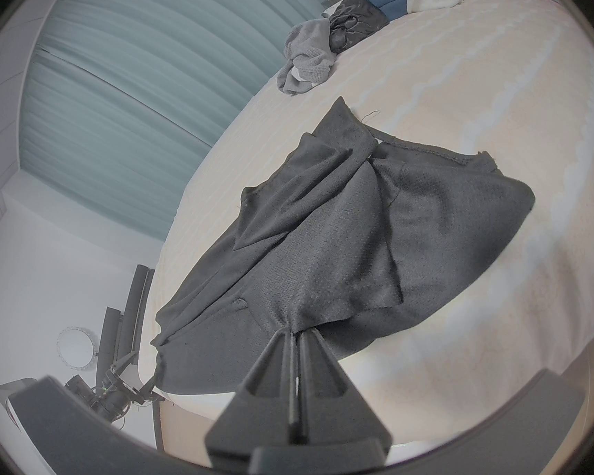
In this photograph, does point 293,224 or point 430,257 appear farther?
point 293,224

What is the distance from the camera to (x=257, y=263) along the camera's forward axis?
184mm

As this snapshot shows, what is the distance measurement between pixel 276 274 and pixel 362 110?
0.202m

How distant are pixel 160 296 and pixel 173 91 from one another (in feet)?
5.090

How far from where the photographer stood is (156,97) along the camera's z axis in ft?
3.198

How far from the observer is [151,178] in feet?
4.870

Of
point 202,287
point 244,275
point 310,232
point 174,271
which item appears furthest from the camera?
point 174,271

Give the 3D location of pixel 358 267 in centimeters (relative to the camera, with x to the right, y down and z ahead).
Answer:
(3.4, 1.6, 9.5)

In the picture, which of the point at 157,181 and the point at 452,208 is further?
the point at 157,181

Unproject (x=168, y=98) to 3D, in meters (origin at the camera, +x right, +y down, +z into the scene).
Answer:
(-1.042, -1.134, 1.020)

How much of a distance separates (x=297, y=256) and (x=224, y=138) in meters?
1.017

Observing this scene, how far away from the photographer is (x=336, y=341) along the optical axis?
0.314 ft

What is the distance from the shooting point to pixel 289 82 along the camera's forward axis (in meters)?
0.335

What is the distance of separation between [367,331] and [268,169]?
0.257 m

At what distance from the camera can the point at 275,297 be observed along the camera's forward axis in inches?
4.91

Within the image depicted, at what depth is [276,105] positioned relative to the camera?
0.427m

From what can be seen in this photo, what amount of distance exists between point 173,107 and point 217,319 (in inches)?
68.66

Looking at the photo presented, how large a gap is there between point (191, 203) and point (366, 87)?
77.7cm

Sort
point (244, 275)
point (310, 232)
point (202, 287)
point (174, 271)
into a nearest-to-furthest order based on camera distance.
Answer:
point (310, 232), point (244, 275), point (202, 287), point (174, 271)

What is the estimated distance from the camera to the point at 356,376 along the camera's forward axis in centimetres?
8.5

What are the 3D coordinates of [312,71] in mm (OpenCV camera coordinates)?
(32, -327, 273)

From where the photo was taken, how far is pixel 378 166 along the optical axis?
12.1cm
